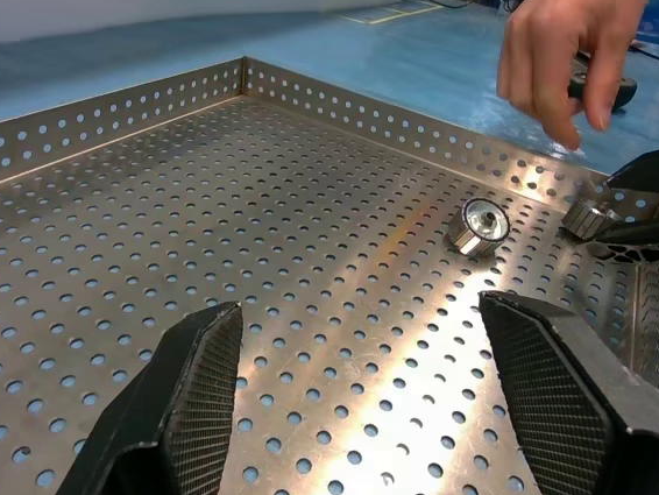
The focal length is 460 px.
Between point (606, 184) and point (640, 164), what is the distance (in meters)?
0.032

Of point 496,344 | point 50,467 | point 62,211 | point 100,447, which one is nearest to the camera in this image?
point 100,447

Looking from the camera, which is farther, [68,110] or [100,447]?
[68,110]

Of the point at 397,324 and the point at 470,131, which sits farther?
the point at 470,131

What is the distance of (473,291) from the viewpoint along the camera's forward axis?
28.4 cm

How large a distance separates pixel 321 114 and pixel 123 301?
0.279 meters

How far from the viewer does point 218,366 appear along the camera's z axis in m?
0.088

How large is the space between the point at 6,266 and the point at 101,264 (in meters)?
0.049

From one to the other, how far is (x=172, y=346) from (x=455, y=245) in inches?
10.42

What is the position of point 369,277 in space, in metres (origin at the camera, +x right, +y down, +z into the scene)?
(0.025, 0.019, 0.283)

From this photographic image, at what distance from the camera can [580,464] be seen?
2.71 inches

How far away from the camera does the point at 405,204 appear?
35.2 centimetres

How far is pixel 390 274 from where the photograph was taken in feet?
0.938

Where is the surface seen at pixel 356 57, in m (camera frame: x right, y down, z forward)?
(0.038, -0.261, 0.634)

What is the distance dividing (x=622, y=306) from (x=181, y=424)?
0.301m

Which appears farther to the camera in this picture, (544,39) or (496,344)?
(544,39)

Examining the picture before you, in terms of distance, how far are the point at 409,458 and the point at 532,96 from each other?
10.21 inches

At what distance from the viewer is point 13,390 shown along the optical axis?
19.1 cm

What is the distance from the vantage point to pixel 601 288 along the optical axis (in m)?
0.301

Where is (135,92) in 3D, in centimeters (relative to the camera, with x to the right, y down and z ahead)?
(-15.4, -12.3, 36.0)

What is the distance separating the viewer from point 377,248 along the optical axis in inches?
11.98

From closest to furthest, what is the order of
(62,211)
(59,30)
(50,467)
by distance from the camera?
1. (50,467)
2. (62,211)
3. (59,30)

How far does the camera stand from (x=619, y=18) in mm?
289
